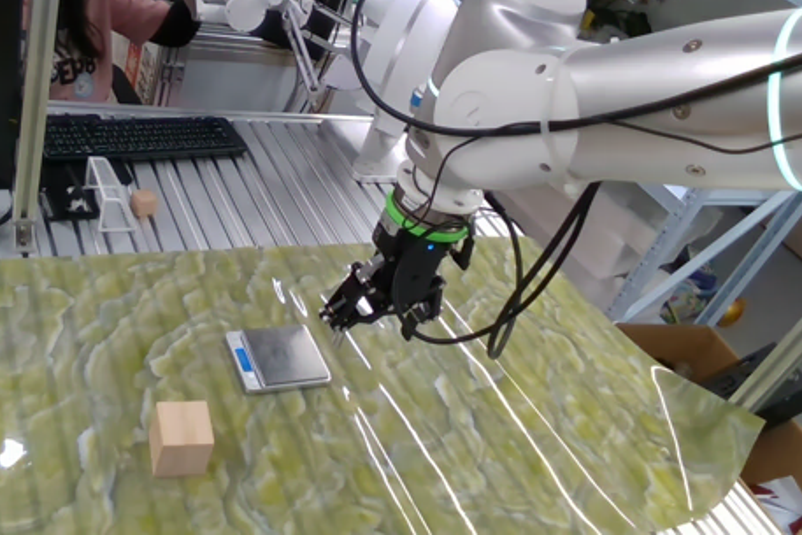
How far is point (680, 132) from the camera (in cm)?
44.7
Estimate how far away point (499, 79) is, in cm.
53.5
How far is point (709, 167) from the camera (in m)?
0.448
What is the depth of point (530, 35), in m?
0.613
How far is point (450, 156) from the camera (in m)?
0.579
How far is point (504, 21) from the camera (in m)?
0.641
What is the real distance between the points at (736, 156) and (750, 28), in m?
0.069
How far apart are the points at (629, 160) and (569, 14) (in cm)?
18.8
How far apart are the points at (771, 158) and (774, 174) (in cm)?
1.5
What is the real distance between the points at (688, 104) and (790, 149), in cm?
5.6
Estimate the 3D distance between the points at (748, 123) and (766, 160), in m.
0.022
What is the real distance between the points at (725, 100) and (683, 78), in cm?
2.8
